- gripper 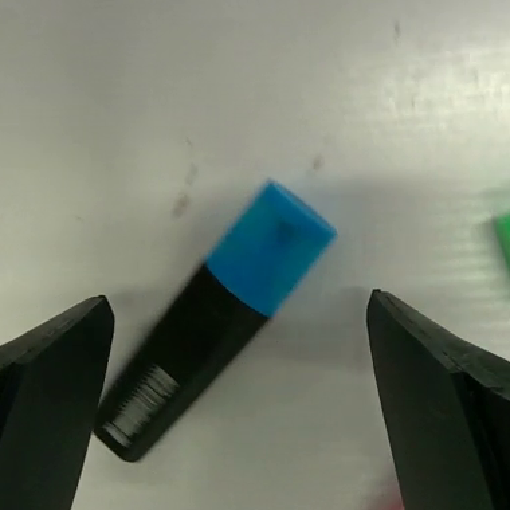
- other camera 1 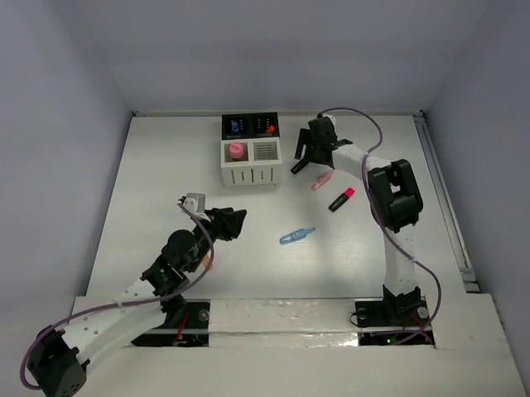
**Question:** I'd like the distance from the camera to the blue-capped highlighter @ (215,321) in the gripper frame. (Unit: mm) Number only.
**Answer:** 161

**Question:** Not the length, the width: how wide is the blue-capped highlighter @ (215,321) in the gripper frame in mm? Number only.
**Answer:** 26

